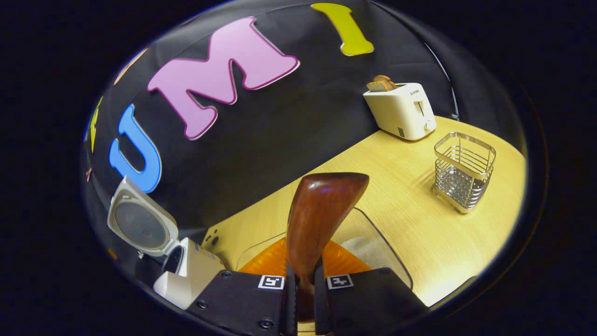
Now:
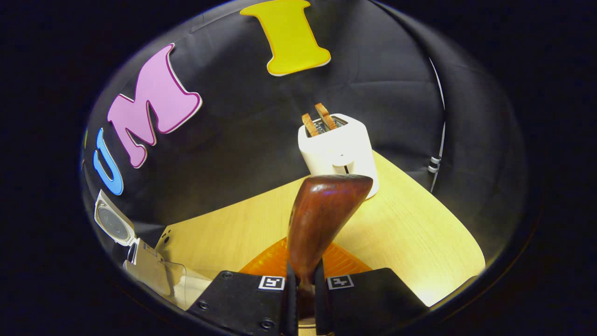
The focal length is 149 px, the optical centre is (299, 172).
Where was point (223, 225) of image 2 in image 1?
hidden
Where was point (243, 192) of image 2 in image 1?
[319, 158]
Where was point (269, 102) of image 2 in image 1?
[343, 74]
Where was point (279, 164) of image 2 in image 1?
[352, 125]
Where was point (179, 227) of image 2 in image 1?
[231, 222]
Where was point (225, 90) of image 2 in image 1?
[311, 60]
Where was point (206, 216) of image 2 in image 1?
[273, 195]
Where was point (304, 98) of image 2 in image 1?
[363, 73]
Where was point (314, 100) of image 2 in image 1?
[369, 75]
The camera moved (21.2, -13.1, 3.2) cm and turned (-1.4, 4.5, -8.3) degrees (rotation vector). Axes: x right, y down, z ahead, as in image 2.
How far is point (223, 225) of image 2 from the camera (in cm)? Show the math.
Match in image 1: hidden, so can't triangulate
Depth ≈ 38.8 cm
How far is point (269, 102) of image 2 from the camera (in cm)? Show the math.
Match in image 1: (343, 74)
Lens distortion: too large to triangulate
Depth ≈ 29.7 cm
